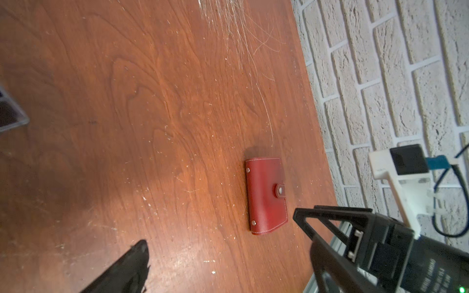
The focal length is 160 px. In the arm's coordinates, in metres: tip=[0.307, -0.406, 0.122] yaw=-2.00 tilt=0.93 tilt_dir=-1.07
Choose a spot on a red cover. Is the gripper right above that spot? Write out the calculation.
Red cover: pixel (264, 172)
Spot straight below the gripper: (164, 223)
Gap right in the image ~ 0.139 m
Gap up in the image ~ 0.058 m
Image right, in the arm's axes = (cos(yaw), sin(yaw)) = (cos(-2.00), sin(-2.00)) = (-0.416, -0.909)
Image up, in the arm's axes = (-sin(yaw), cos(yaw)) = (0.909, -0.416)
Move = gap right * image right + gap up * image up = 0.139 * (-0.416, -0.909) + 0.058 * (0.909, -0.416) = (-0.005, -0.150) m
Goal = tip + move = (0.307, -0.406) + (-0.005, -0.150) = (0.302, -0.556) m
Length of the move = sqrt((-0.005)**2 + (-0.150)**2) = 0.150 m
Lined up (within 0.02 m)? 0.150 >= 0.02, so no
